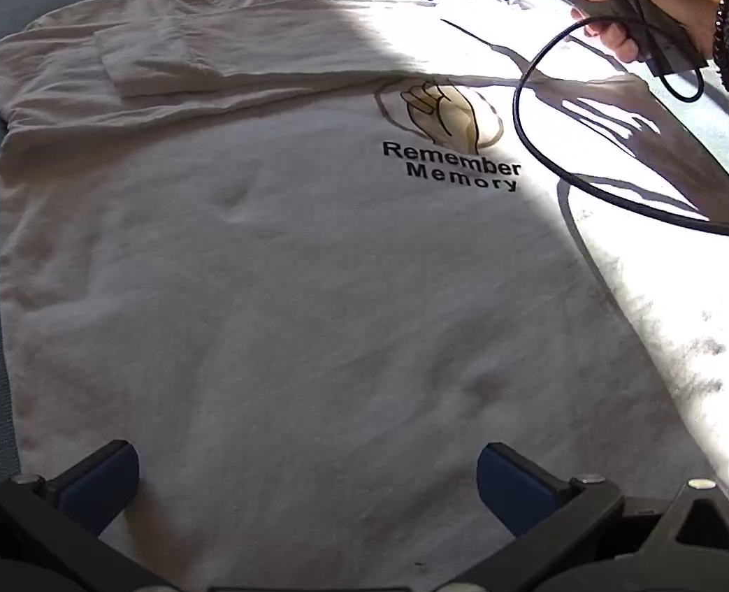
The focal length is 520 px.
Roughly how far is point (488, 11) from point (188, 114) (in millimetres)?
310

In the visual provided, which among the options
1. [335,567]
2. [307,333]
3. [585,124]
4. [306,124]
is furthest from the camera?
[585,124]

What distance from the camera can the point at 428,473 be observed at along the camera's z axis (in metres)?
0.163

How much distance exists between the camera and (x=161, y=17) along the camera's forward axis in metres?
0.303

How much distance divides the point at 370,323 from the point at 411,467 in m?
0.056

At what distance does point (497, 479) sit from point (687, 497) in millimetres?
58

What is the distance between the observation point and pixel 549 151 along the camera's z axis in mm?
289

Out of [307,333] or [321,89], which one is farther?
[321,89]

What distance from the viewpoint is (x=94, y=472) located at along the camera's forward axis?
10.4 cm

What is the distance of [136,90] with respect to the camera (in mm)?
248

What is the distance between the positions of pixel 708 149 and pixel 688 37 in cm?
10.3

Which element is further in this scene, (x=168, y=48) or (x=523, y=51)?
(x=523, y=51)

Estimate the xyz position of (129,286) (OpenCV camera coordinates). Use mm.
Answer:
(-86, -4, 178)

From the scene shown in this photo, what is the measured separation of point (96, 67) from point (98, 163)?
96 mm

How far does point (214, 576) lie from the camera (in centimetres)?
12.9

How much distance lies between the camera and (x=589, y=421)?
7.37 inches

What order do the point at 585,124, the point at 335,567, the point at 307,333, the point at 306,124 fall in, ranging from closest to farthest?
the point at 335,567, the point at 307,333, the point at 306,124, the point at 585,124

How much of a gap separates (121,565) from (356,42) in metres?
0.337

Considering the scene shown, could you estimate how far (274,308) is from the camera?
0.187m

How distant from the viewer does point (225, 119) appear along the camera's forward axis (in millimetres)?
247

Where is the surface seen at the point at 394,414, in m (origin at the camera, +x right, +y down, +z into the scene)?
(0.010, 0.039, 0.173)

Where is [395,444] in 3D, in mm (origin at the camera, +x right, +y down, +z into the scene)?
(11, 48, 166)
